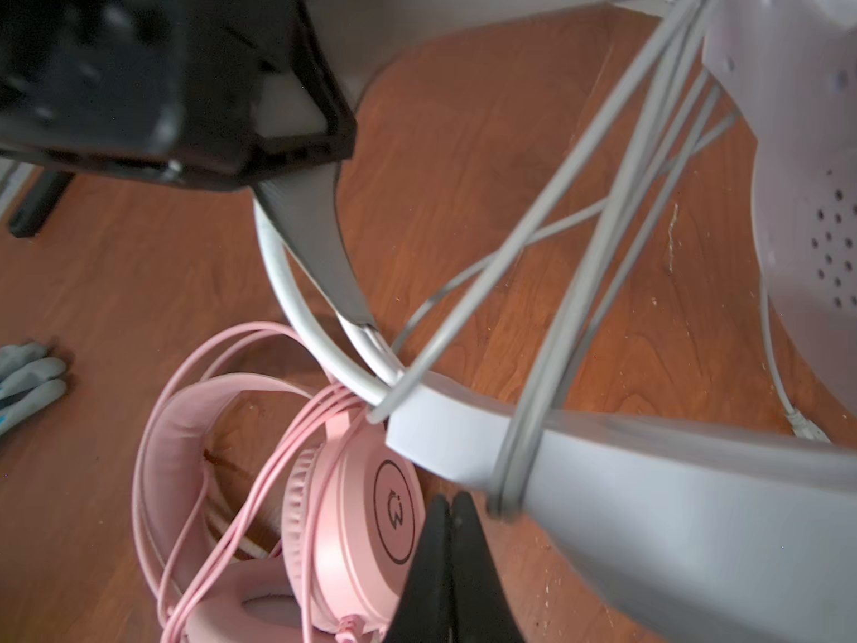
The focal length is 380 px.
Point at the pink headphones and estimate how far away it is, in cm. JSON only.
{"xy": [355, 499], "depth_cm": 19.0}
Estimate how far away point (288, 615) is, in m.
0.208
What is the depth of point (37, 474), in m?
0.323
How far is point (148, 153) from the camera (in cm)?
5.8
